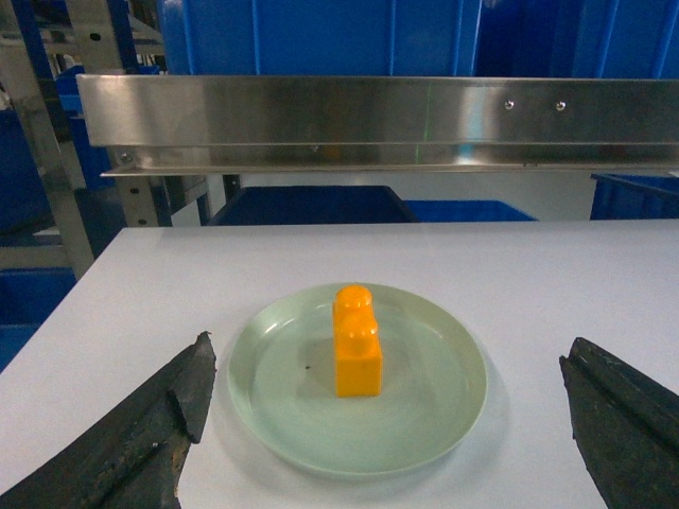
How far is the green plate to the yellow block? I need it in inches.
Answer:
around 3.0 inches
What's the real length of the yellow block, longest dimension? I need it in inches.
Answer:
around 3.0 inches
How wide is the yellow block from the gripper's point of view? I need it in inches.
Answer:
around 1.1 inches
From this vantage point, how far off is the yellow block? I need it in inches.
Answer:
around 10.7 inches
